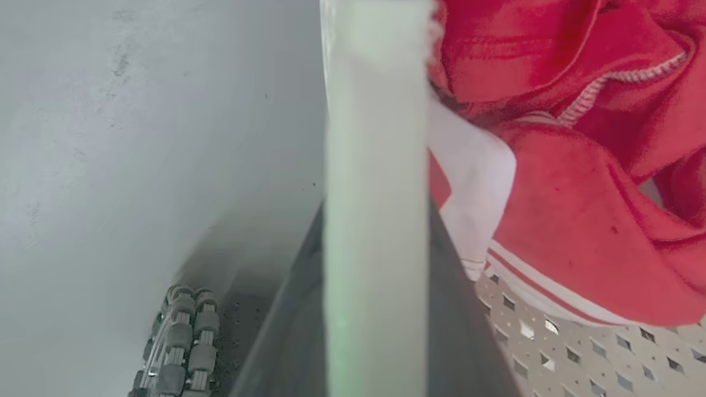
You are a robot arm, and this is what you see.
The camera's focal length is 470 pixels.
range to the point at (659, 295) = 15.7 centimeters.
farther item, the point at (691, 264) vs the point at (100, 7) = The point at (100, 7).
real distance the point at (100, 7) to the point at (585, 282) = 34.2 centimeters.
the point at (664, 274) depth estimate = 15.4 centimeters.
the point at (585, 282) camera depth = 16.1 centimeters.
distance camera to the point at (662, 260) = 15.5 centimeters.
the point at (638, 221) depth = 15.4 centimeters.
